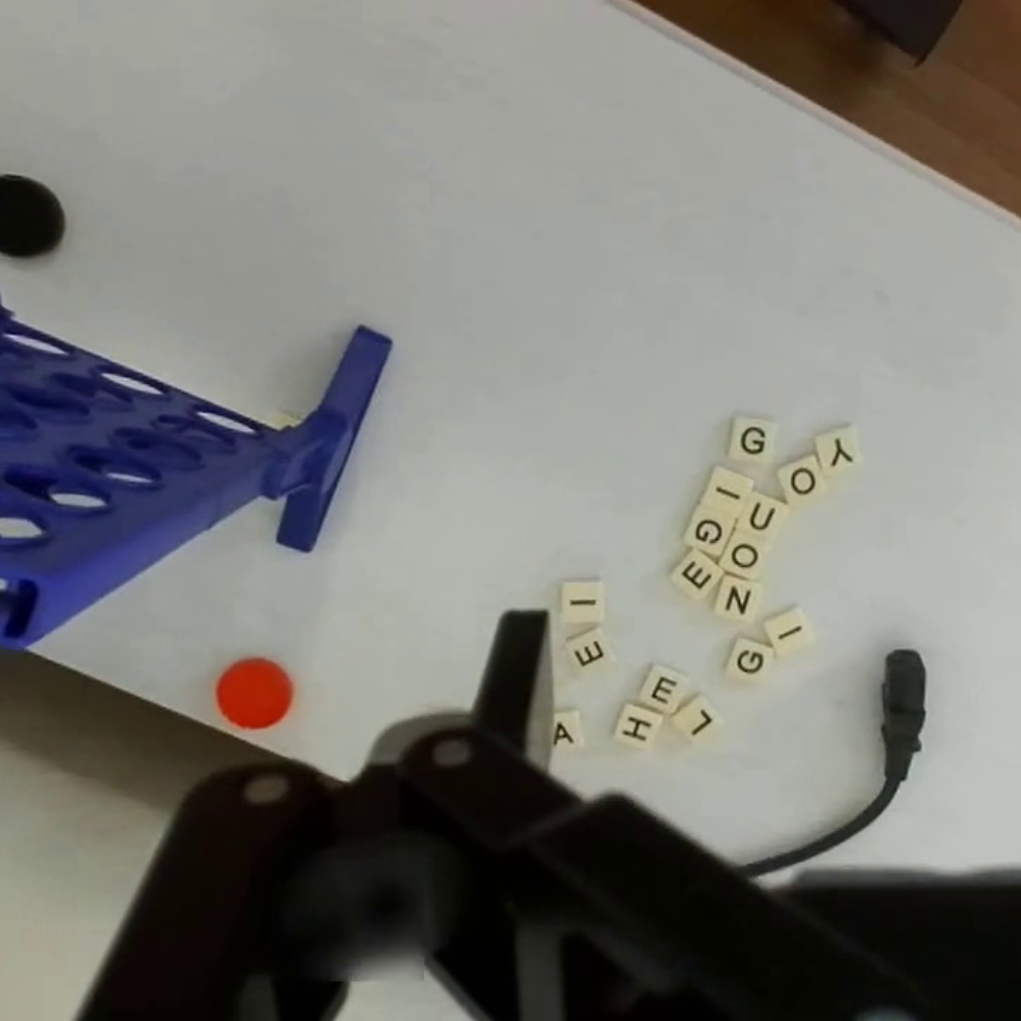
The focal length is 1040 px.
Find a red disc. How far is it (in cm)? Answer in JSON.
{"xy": [254, 695], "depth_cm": 46.9}
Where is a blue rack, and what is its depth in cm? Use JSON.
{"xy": [138, 515], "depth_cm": 28.0}
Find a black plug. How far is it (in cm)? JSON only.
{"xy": [904, 706], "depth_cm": 46.8}
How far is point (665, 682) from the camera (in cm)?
47.6
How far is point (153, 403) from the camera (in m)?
0.373
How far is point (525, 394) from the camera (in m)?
0.447
